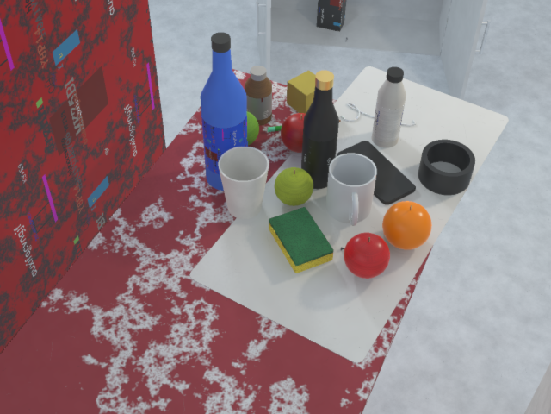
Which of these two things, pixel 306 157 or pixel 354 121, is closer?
pixel 306 157

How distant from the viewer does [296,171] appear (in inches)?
53.42

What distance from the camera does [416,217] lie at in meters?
1.274

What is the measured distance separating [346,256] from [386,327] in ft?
0.418

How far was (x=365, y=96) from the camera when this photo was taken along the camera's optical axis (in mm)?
1590

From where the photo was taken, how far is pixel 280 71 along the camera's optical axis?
3.002 metres

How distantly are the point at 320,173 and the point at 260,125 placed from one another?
204 mm

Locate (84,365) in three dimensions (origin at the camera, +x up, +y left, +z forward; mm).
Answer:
(-234, 282, 1168)

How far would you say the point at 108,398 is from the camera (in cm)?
113.1

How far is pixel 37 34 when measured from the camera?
52.42 inches

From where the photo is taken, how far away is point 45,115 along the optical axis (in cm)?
142.7

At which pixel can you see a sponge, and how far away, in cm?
(300, 240), 130.0 cm

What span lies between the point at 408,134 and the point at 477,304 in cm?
93.8

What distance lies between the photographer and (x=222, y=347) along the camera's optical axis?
1192 millimetres

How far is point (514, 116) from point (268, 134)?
160.4 centimetres

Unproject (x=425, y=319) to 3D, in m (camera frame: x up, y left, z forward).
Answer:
(-0.320, -0.428, 2.249)

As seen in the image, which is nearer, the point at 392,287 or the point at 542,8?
the point at 392,287

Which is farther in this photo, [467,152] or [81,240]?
[81,240]
